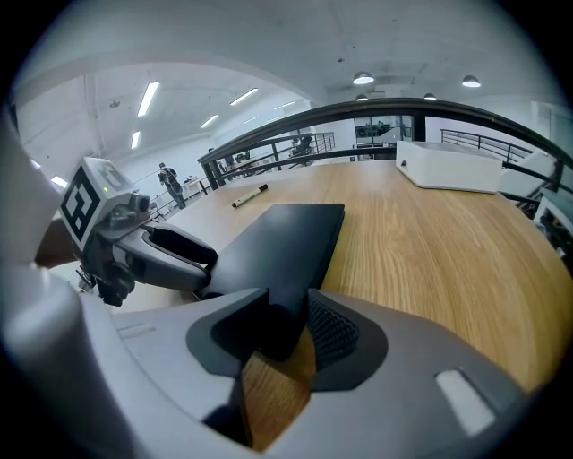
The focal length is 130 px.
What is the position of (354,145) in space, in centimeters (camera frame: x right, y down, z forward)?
(330.3, -388.0, 577.3)

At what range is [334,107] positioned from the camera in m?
0.487

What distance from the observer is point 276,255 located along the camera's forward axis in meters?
0.142

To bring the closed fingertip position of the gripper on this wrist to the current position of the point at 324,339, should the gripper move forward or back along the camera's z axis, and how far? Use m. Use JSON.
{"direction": "back", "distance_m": 0.036}

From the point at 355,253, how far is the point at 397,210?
12.3 centimetres

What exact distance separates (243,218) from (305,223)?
0.188 metres

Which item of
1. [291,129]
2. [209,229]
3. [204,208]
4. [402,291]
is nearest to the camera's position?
[402,291]

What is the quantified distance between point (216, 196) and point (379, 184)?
0.647 meters

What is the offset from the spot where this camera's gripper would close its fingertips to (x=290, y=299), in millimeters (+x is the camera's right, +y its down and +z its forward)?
(10, 13, 2)

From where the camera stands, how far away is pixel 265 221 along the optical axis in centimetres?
20.0

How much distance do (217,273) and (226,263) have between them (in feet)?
0.061

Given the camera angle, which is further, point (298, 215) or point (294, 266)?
point (298, 215)

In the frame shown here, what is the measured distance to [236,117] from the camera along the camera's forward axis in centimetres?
441.6

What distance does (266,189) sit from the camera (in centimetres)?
45.5

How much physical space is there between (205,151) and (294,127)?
668.3 centimetres

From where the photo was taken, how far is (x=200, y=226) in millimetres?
341

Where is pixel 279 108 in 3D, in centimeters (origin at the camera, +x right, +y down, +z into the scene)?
(-27.6, -414.3, 401.2)

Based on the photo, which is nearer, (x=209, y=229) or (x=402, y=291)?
(x=402, y=291)

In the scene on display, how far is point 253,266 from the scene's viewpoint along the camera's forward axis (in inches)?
5.49

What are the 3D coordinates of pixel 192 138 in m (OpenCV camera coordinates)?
(-4.223, -3.784, 4.668)

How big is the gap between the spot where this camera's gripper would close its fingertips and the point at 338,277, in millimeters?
62

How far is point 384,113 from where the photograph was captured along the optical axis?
41.7cm

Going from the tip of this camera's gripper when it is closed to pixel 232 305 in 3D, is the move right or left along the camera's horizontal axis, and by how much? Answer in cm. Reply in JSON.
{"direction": "left", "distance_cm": 2.4}

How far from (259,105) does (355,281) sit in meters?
5.958

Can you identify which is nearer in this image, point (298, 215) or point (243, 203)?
point (298, 215)

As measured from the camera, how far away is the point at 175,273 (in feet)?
0.326

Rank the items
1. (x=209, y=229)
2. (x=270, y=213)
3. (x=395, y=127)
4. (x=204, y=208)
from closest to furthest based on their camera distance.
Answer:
(x=270, y=213), (x=209, y=229), (x=204, y=208), (x=395, y=127)
